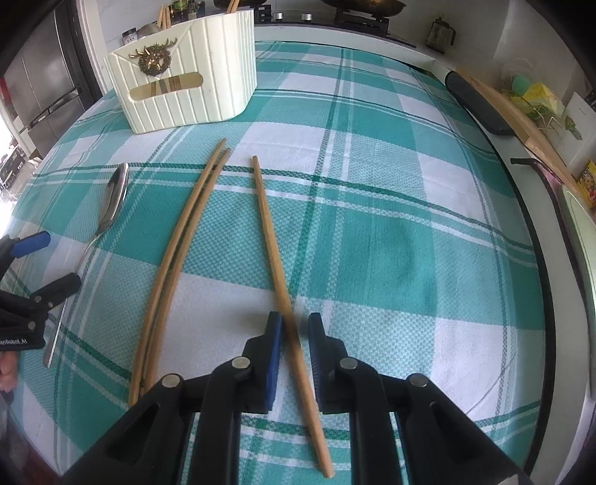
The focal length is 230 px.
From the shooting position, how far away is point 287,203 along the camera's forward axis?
6.37 inches

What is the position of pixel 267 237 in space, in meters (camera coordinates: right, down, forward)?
(-0.017, -0.013, 0.147)

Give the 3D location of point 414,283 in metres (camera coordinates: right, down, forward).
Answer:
(0.080, 0.017, 0.137)

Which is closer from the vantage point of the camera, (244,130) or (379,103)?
(244,130)

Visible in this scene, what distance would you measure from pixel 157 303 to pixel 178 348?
0.104 feet

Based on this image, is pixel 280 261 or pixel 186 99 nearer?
pixel 280 261

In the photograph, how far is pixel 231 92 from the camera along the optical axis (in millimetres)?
184

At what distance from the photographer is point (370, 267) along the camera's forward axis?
0.463 ft

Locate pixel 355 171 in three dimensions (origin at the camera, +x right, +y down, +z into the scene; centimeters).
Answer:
(5.2, -7.3, 18.0)

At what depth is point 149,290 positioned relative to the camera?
13.0cm

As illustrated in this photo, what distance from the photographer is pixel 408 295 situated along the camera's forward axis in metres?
0.134

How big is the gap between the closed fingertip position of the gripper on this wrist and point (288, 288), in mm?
19

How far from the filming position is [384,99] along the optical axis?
0.253m

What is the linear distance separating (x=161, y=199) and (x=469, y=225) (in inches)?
10.61

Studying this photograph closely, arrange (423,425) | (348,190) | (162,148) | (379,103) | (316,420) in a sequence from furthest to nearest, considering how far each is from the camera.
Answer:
1. (379,103)
2. (162,148)
3. (348,190)
4. (316,420)
5. (423,425)

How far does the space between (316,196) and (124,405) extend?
0.204 m

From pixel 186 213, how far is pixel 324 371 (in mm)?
138

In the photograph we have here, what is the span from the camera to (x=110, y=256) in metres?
0.138

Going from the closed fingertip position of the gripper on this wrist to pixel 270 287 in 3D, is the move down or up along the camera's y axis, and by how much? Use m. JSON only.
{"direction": "up", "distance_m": 0.019}

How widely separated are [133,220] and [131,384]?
0.416 ft

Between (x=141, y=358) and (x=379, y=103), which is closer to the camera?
(x=141, y=358)

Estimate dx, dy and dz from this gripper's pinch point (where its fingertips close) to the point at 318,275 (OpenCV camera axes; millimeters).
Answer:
(14, -26, 9)

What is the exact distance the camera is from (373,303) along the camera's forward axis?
13.1cm

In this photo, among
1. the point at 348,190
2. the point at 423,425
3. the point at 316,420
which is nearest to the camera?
the point at 423,425

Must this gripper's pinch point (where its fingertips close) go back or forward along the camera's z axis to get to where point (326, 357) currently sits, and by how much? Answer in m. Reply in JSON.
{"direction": "back", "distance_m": 0.049}

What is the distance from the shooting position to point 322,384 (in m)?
0.069

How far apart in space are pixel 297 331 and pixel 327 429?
6.1cm
